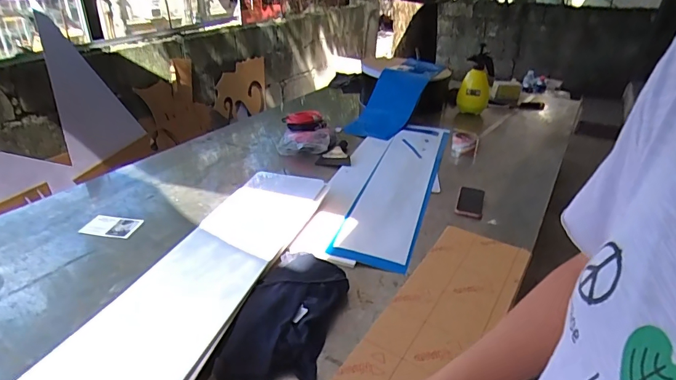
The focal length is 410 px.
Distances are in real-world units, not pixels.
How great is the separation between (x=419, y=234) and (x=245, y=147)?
32.16 inches

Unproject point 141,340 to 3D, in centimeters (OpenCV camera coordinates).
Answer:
(-33.7, 25.9, 71.6)

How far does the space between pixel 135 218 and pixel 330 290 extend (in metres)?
0.654

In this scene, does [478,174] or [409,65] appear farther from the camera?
[409,65]

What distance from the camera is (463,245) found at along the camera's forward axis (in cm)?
100.0

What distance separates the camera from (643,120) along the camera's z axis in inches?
11.31

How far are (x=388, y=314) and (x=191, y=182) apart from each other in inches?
33.46

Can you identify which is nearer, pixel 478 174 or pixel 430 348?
pixel 430 348

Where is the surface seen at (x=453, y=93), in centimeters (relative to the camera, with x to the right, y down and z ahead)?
(56.0, -46.7, 200.5)

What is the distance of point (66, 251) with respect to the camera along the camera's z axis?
3.374ft

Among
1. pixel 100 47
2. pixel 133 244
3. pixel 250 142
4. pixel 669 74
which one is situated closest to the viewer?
pixel 669 74

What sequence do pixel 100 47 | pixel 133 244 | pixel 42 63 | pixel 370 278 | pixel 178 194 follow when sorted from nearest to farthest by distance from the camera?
1. pixel 370 278
2. pixel 133 244
3. pixel 178 194
4. pixel 42 63
5. pixel 100 47

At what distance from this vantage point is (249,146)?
5.227 ft

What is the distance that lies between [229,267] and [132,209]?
539 millimetres

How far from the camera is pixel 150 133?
260.5 cm

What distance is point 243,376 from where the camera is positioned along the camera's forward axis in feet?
2.231

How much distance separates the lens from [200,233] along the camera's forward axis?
96.9 cm

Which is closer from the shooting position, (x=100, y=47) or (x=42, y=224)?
(x=42, y=224)

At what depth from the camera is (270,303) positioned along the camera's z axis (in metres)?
0.778

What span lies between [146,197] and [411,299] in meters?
0.892

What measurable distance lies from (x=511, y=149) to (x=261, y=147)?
942 millimetres

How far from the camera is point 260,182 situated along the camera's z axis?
123.8cm

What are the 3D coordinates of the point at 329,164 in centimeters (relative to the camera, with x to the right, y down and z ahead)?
(-3.0, -9.2, 149.0)
